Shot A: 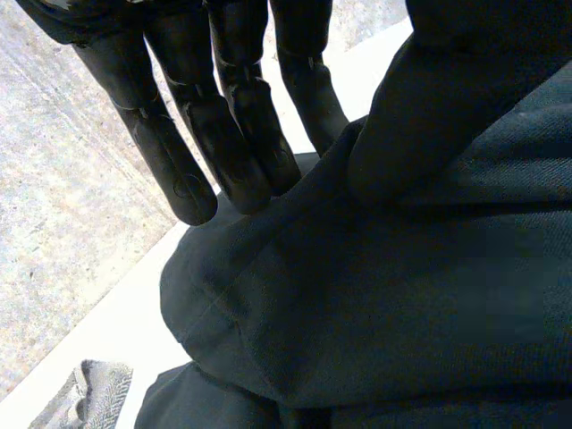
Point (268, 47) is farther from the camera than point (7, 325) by 0.28 m.
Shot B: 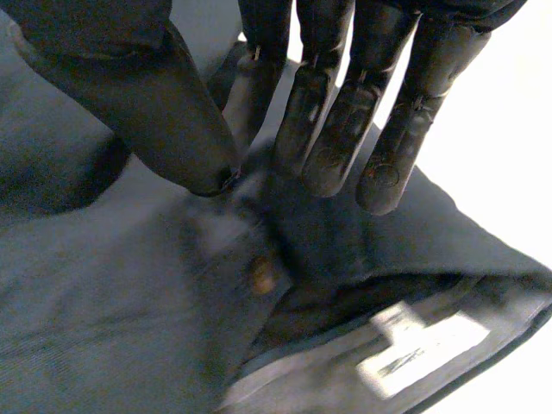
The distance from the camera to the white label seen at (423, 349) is 0.16 m.
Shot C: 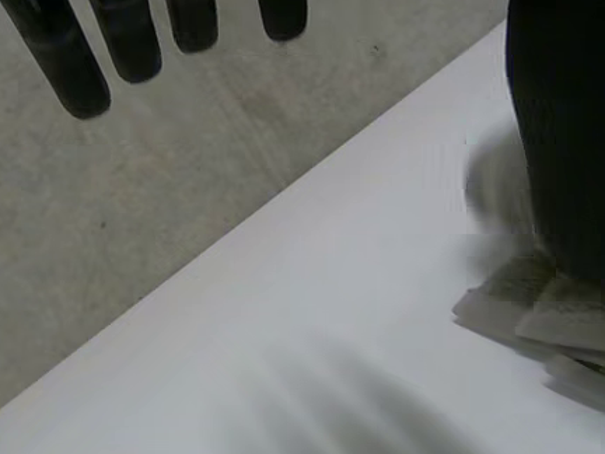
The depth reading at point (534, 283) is 0.29 m.
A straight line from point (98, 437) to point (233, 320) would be 0.14 m long.
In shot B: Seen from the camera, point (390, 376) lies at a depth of 0.14 m.
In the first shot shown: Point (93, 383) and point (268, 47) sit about 0.71 m from each other.
